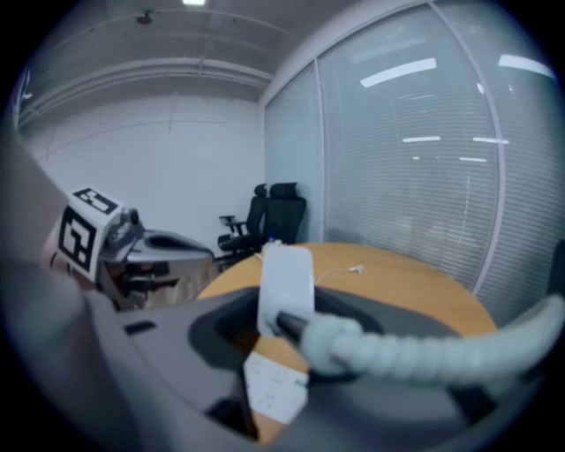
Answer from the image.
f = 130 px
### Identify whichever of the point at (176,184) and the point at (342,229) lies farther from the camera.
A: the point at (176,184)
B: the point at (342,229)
A

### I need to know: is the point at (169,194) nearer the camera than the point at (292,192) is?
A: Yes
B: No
B

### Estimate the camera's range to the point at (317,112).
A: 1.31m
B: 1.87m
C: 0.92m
C

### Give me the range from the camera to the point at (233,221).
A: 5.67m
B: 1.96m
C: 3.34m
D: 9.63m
B

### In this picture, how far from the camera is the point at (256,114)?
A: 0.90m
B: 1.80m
B

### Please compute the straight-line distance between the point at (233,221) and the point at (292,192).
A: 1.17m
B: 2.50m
A

